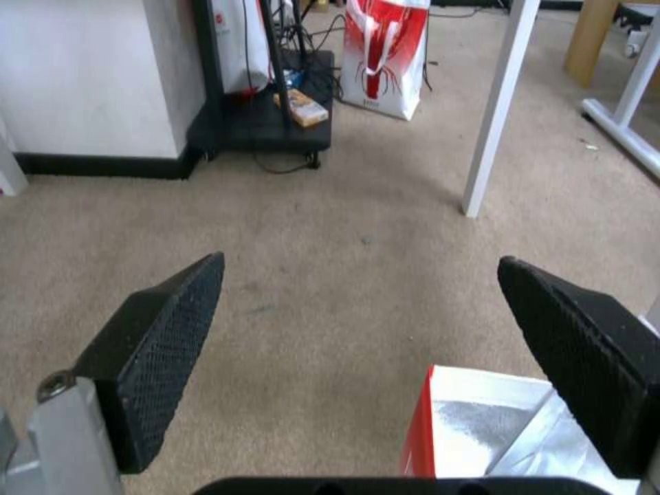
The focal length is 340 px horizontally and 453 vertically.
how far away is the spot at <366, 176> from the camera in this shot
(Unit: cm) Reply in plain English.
In camera coordinates, the spot at <366, 176> has a depth of 96.6 cm.

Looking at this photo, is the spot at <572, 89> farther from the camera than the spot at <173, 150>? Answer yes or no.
yes

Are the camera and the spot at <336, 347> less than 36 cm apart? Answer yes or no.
no

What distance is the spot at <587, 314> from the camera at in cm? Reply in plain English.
The photo places the spot at <587, 314> at a depth of 8.3 cm.

